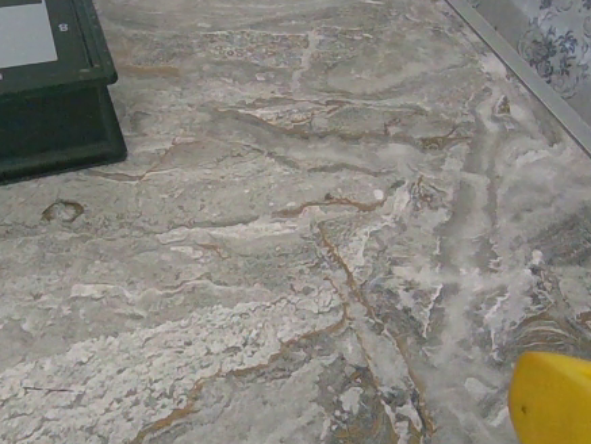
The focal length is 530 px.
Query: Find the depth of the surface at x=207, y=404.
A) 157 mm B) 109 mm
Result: A) 157 mm
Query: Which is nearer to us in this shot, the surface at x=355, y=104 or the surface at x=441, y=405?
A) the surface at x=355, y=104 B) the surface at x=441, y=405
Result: B) the surface at x=441, y=405
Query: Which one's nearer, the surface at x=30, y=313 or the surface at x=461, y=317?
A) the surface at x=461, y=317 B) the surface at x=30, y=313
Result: B) the surface at x=30, y=313
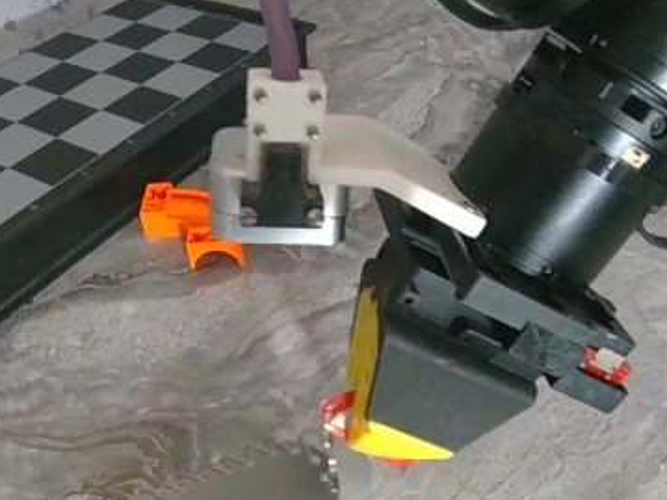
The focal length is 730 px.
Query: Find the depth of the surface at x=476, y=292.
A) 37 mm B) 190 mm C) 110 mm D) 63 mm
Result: B) 190 mm
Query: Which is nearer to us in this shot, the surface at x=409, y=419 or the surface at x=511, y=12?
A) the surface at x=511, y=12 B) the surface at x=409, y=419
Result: A) the surface at x=511, y=12
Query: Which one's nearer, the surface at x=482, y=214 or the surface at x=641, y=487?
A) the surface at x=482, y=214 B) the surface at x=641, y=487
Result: A) the surface at x=482, y=214
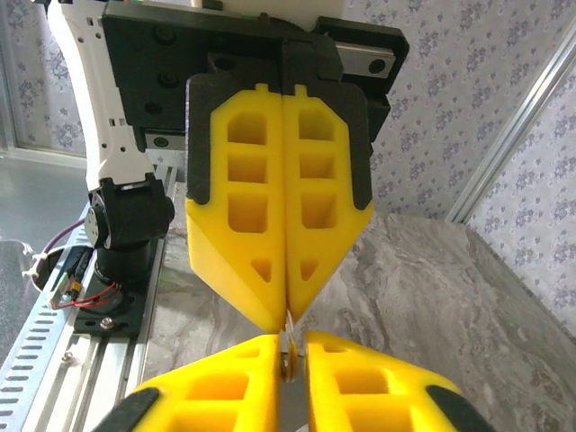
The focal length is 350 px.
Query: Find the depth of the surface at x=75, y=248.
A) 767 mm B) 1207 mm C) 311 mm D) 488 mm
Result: D) 488 mm
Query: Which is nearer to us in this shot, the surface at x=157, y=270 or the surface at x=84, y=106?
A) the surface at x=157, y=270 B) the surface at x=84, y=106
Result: B) the surface at x=84, y=106
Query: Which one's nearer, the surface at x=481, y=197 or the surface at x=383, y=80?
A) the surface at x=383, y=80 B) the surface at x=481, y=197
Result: A) the surface at x=383, y=80
